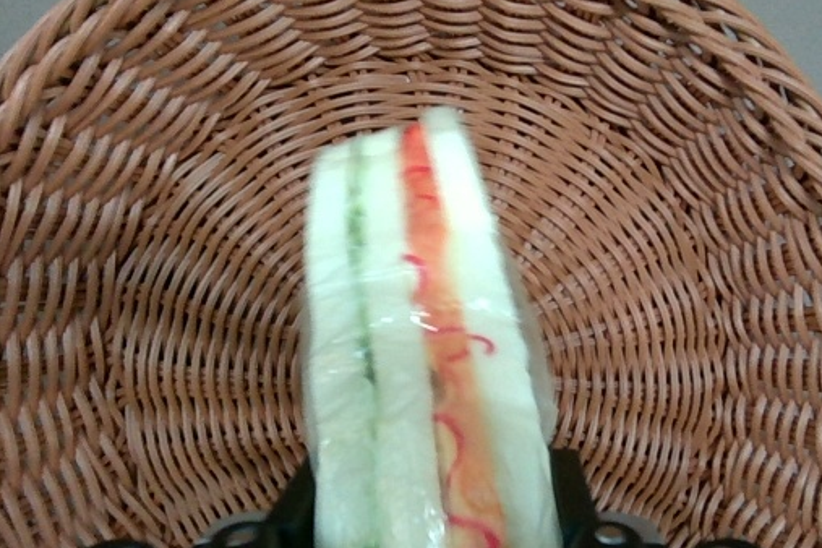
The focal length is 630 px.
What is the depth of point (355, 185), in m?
0.160
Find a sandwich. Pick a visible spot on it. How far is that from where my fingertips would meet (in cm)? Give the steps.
Where the fingertips would meet: at (448, 479), depth ≈ 16.3 cm
Sandwich: at (425, 417), depth ≈ 13.5 cm
Forward = object depth − fingertip depth = 13.5 − 16.3 = -2.8 cm
Right of the fingertips ≈ -0.3 cm
Down from the fingertips ≈ -2.2 cm
Straight-line distance = √(forward² + right² + down²) = √((-2.8)² + (-0.3)² + (-2.2)²) = 3.6 cm
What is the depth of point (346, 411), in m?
0.136
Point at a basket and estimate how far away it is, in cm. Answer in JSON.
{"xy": [701, 252], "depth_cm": 22.4}
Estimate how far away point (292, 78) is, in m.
0.208
